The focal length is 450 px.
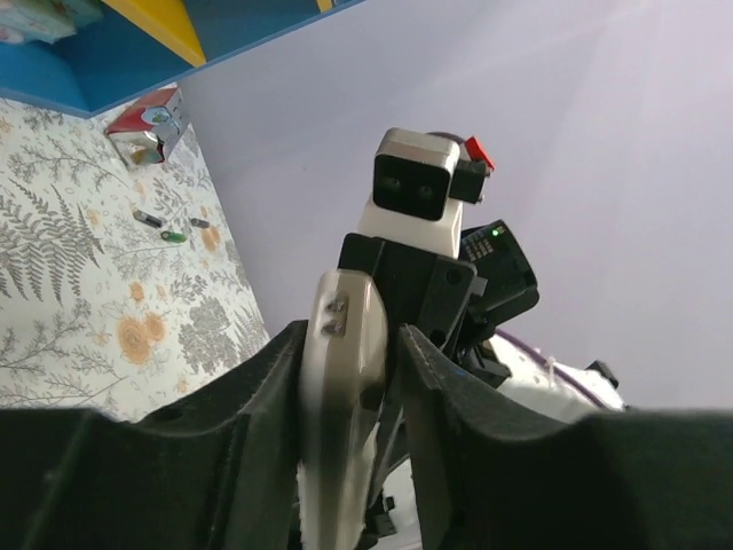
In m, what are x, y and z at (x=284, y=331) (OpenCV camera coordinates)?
(-0.022, 0.016, 0.134)

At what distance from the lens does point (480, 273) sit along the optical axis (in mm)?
306

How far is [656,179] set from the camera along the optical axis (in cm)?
75.4

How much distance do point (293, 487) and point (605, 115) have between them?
2.760 feet

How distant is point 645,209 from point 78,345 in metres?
0.837

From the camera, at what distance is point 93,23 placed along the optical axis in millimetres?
431

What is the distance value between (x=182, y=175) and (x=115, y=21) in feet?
0.812

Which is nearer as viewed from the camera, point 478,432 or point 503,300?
point 478,432

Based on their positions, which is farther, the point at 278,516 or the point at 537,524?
the point at 278,516

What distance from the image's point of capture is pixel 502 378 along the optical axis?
0.362 meters

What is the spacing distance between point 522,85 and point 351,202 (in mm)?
357

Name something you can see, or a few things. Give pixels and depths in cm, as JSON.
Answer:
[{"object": "remote control", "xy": [341, 344], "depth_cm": 11.8}]

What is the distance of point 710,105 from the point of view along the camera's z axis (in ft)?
2.424

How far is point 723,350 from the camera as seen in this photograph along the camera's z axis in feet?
2.502

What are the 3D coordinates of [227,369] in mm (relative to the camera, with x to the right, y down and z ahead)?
(-167, 116, 576)

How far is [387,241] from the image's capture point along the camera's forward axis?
240 mm

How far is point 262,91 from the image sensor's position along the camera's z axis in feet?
2.660

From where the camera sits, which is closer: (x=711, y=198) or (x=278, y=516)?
(x=278, y=516)
